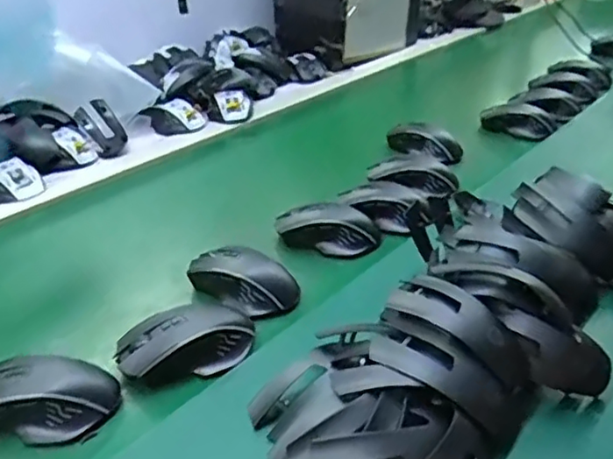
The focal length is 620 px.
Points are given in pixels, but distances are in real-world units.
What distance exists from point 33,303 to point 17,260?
0.067 m

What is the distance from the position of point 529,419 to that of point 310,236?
30.9cm

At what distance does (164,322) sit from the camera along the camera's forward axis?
52.9cm

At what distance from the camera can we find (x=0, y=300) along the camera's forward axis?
2.883ft

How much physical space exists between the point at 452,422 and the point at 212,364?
209 mm

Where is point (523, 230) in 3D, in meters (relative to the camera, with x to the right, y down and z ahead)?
(0.229, 0.001, 0.640)

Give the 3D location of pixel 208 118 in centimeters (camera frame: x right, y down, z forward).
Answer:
(-16.3, -18.5, 103.0)

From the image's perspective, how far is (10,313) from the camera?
0.888m

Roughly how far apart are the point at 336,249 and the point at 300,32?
2.513ft

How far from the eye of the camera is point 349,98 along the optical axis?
166.3 centimetres

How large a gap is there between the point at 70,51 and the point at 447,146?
0.585 meters

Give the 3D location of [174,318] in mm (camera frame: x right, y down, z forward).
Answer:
(-112, 76, 530)

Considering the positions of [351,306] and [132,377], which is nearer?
[132,377]

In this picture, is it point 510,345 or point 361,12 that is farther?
point 361,12

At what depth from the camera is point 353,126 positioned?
1.761 metres

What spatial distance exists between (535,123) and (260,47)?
561mm

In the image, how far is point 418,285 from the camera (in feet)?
1.652

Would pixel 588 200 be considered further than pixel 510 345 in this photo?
Yes

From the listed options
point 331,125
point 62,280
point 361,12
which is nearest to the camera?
point 62,280

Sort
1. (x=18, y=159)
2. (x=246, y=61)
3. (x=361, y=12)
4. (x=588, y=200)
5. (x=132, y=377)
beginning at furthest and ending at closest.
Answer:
(x=361, y=12), (x=246, y=61), (x=18, y=159), (x=588, y=200), (x=132, y=377)

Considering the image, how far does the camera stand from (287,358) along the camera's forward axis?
0.515 m

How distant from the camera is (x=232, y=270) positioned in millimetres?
595

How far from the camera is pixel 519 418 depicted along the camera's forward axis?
0.457 meters
